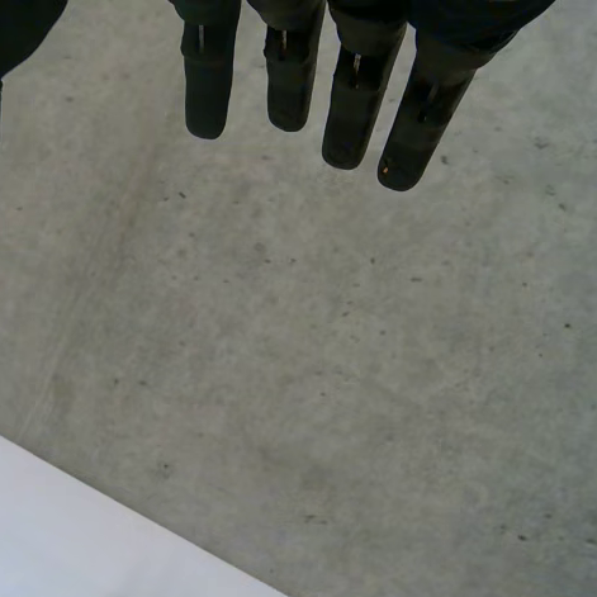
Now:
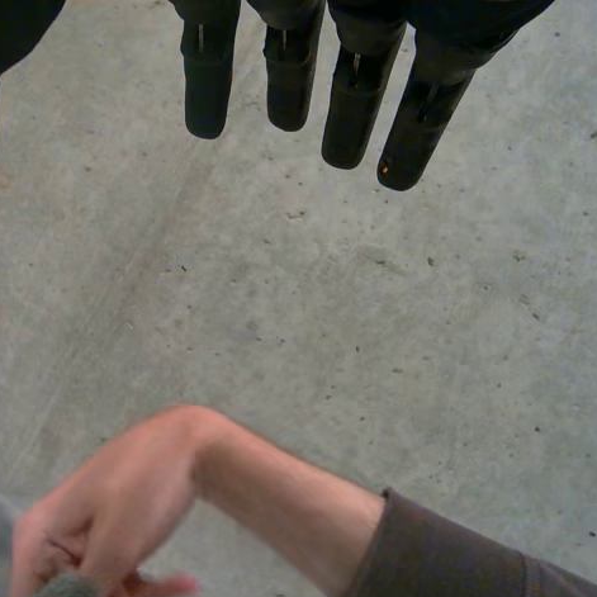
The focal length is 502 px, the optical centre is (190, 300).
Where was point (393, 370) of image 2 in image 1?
[412, 279]
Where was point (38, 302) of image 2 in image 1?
[33, 246]
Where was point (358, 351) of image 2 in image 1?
[373, 263]
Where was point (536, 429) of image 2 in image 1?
[566, 325]
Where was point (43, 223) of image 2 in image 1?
[28, 163]
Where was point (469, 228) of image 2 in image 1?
[485, 119]
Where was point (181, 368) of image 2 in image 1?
[189, 299]
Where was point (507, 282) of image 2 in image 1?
[529, 173]
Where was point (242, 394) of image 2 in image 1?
[255, 320]
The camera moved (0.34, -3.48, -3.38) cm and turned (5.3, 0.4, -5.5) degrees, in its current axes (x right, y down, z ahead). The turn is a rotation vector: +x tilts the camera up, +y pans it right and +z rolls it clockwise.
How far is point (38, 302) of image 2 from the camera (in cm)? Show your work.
Same point in image 1: (33, 246)
Lens distortion: small
Without the rotation = (33, 246) rotated by (-5.3, -0.4, 5.5) degrees = (34, 278)
Shift in y = 278 - 302 = -24 px
Pixels from centre = 278 - 300 = -22 px
Depth = (focal length * move down - pixels from centre * move ahead) / shift = (502 * (-3.48) - (-22) * (-3.38)) / (-24) = (-1746.96 - 74.36) / (-24) = -1821.32 / (-24) = 75.9 cm
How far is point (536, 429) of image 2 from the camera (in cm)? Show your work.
Same point in image 1: (566, 325)
Lens distortion: small
Without the rotation = (566, 325) rotated by (-5.3, -0.4, 5.5) degrees = (559, 408)
Shift in x = 559 - 536 = 23 px
Pixels from centre = 559 - 190 = 369 px
Depth = (focal length * move right - pixels from centre * move ahead) / shift = (502 * 0.34 - 369 * (-3.38)) / 23 = (170.68 - (-1247.22)) / 23 = 1417.9 / 23 = 61.6 cm
